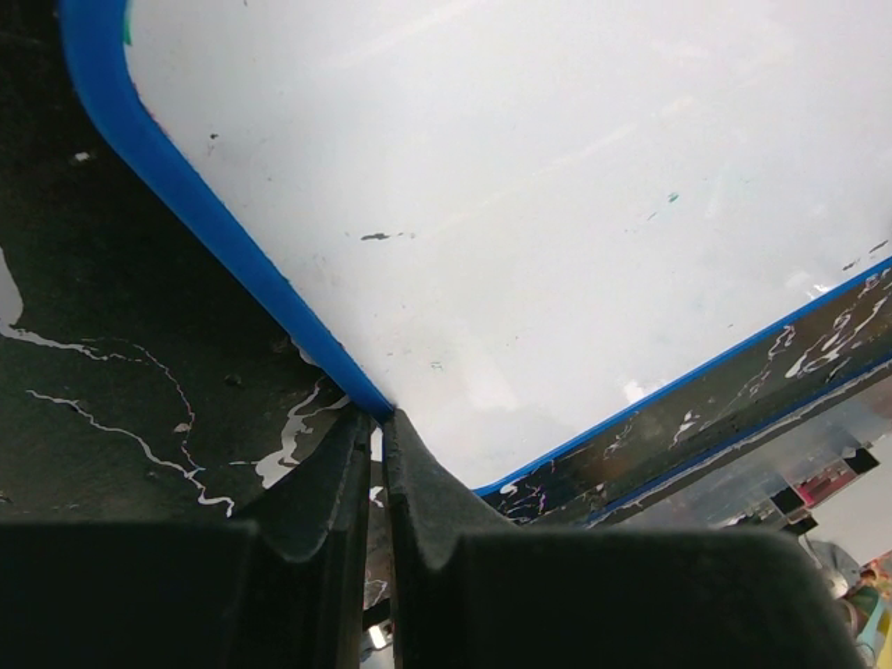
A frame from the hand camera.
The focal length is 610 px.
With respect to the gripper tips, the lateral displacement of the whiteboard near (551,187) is 3 cm to the right.
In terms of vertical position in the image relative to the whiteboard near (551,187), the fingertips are further down.
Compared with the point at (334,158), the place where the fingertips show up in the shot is lower.
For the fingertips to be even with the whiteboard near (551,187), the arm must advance 1 cm.
